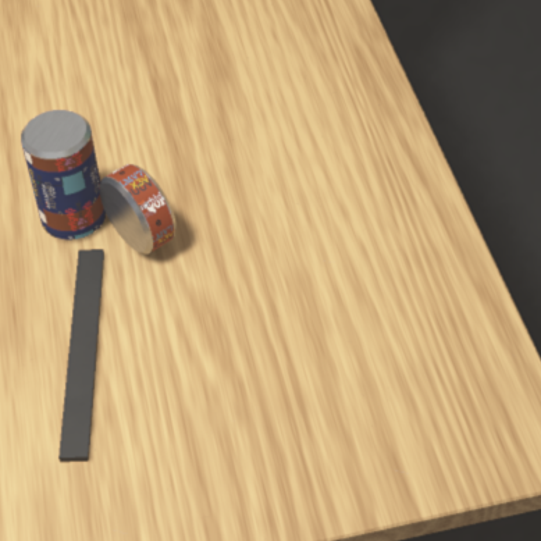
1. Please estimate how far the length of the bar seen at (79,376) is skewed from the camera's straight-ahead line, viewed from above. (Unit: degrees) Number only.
1
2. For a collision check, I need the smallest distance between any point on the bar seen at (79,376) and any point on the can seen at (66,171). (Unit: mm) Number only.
17
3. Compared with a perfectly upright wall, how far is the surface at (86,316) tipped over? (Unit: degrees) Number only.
90
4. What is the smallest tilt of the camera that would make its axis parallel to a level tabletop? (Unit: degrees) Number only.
50
